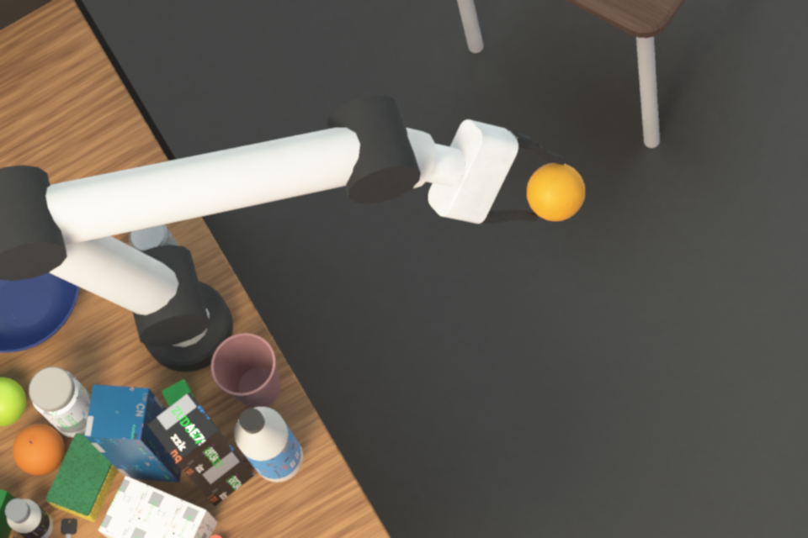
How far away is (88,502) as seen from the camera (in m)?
2.723

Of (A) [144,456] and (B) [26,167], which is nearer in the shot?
(B) [26,167]

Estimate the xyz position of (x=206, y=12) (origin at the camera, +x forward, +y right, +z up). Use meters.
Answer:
(3.950, -0.376, 0.490)

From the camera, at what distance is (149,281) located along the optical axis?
2.599 meters

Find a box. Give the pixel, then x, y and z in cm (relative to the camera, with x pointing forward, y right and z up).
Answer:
(200, 449), at (255.3, -25.0, -22.2)

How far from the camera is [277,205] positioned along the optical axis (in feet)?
12.418

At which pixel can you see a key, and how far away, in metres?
(69, 526), 2.750 metres

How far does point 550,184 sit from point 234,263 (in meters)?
1.164

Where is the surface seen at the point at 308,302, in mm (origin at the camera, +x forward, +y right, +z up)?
(3709, -171, -59)

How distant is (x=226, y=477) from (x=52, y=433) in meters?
0.252

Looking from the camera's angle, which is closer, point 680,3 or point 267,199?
point 267,199

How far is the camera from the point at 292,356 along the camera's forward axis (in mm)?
3676

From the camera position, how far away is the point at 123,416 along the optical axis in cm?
257.8

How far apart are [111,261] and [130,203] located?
0.417 ft

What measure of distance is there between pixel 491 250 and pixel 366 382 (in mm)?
328

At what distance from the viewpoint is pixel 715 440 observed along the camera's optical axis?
3.516 m

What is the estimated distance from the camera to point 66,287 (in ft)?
9.390

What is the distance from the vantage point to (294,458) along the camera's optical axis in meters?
2.697

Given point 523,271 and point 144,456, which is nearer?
point 144,456
